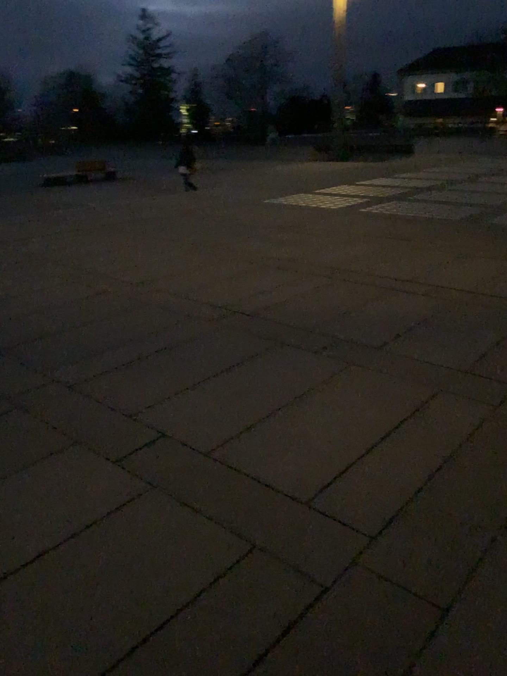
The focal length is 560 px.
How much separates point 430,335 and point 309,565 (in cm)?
298

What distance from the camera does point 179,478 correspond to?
125 inches

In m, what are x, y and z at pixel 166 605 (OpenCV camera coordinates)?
(-0.36, 1.14, 2.33)

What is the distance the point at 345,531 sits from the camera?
8.97 feet

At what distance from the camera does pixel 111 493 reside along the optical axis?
304 cm

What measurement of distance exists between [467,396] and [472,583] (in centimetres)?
182

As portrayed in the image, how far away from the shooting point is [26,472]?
10.6 ft

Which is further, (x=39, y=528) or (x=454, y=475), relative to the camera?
(x=454, y=475)

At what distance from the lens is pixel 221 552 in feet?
8.57

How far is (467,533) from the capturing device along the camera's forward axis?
2686mm

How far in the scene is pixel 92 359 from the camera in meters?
4.76

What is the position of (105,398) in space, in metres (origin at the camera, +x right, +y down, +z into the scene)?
(-1.07, 0.50, 4.09)

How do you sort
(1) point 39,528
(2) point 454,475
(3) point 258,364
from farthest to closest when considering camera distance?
(3) point 258,364 → (2) point 454,475 → (1) point 39,528

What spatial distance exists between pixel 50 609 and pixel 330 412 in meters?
2.13

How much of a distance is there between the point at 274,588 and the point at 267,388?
193cm

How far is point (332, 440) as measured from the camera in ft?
11.5

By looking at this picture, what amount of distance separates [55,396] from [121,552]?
1.83 metres

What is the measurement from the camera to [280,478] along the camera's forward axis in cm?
315

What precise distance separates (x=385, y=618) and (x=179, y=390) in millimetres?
2324

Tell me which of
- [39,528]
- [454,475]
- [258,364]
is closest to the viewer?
[39,528]

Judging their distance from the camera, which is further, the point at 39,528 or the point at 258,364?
the point at 258,364

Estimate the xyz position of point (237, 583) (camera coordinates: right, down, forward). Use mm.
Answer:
(-64, 1093, 2430)
